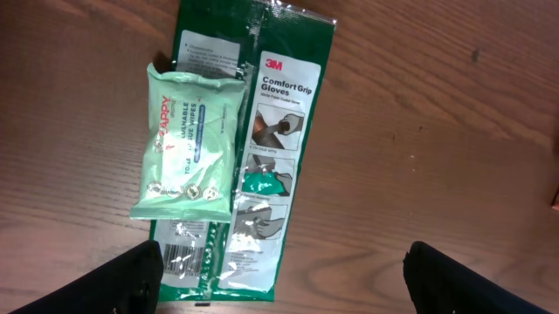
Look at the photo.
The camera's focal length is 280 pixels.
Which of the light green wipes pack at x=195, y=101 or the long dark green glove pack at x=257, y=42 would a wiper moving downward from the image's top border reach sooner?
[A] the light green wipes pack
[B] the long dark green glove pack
[B]

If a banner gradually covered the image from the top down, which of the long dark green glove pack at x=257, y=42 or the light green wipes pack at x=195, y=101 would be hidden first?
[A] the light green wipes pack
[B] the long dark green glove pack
[B]

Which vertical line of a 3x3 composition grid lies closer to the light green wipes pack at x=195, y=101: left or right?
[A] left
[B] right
[A]

